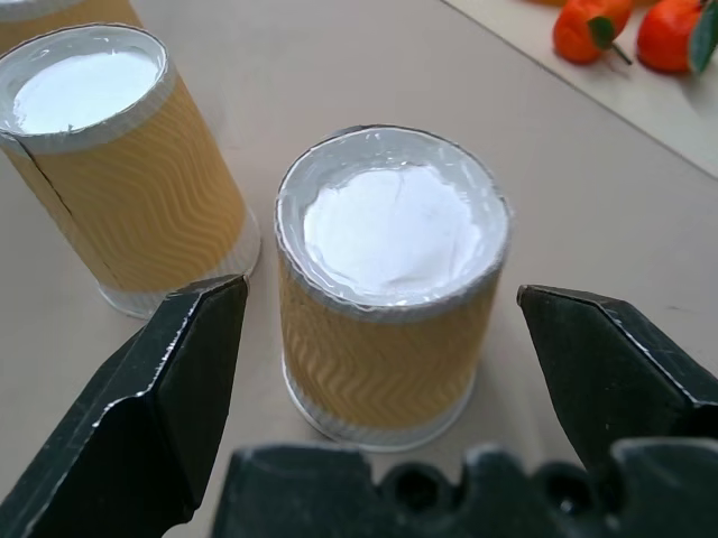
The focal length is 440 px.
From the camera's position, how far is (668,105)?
0.247m

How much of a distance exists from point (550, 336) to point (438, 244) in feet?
0.100

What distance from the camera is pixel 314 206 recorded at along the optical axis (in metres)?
0.102

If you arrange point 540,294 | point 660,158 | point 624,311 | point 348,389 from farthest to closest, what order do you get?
point 660,158, point 348,389, point 540,294, point 624,311

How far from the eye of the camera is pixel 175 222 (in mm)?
150

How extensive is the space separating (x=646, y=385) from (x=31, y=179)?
15.5cm

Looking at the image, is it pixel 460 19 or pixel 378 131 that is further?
pixel 460 19

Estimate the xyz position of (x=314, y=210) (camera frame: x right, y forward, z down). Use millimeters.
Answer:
(-9, 102, -13)

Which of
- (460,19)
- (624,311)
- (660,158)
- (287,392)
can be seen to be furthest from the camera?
(460,19)

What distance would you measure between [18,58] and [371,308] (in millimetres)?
134

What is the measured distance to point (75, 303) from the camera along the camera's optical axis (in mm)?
176

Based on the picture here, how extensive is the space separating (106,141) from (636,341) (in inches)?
5.23

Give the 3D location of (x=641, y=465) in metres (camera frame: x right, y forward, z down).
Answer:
(0.032, 0.050, 0.023)

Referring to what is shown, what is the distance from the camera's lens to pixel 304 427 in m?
0.147

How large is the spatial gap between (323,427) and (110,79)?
125mm

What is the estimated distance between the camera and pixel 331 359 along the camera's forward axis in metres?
0.113

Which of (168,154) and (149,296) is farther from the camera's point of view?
(149,296)

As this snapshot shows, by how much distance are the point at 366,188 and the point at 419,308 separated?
0.105 ft

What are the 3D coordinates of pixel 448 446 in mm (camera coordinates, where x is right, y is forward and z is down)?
(30, 143, 58)

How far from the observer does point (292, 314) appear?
0.111m

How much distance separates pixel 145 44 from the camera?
5.36 inches

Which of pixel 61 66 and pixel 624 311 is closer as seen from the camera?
pixel 624 311

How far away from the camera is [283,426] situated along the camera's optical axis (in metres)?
0.147
